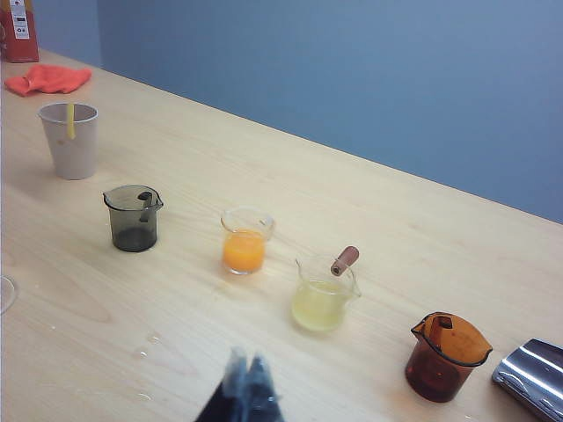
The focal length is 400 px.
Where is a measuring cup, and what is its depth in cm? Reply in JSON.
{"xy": [134, 204], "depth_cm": 48.8}
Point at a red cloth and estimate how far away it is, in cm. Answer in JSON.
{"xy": [46, 78], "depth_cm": 86.4}
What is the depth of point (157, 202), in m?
0.477
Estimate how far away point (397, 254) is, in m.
0.555
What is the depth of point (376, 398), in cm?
36.2
